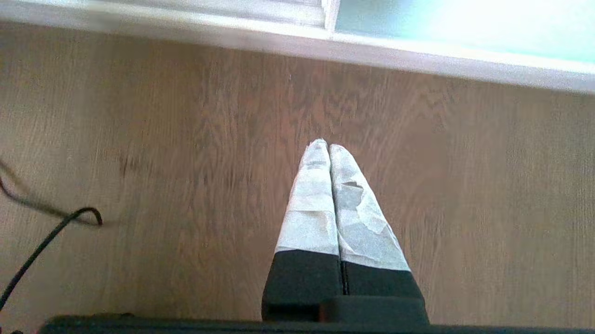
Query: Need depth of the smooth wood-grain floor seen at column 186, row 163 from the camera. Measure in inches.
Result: The depth of the smooth wood-grain floor seen at column 186, row 163 is 23.2in.
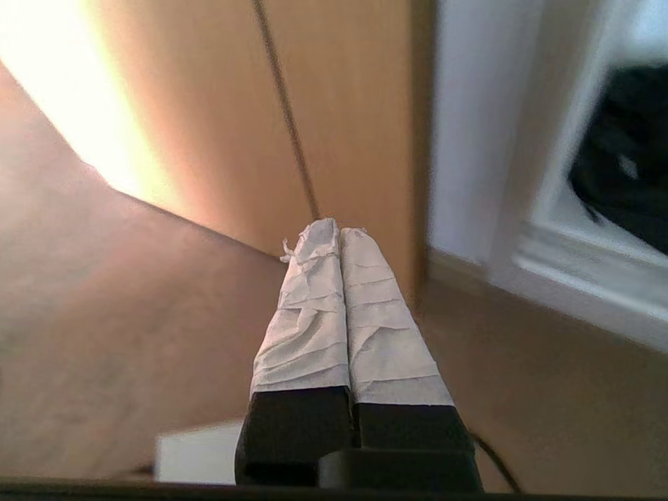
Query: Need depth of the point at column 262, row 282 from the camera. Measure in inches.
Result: The depth of the point at column 262, row 282 is 34.7in.
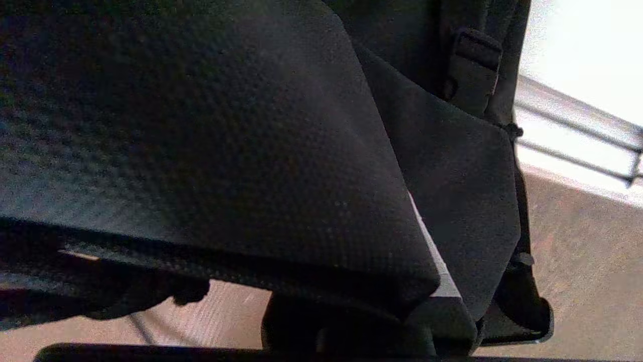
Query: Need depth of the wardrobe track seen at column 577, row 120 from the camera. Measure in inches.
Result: The depth of the wardrobe track seen at column 577, row 120 is 16.9in.
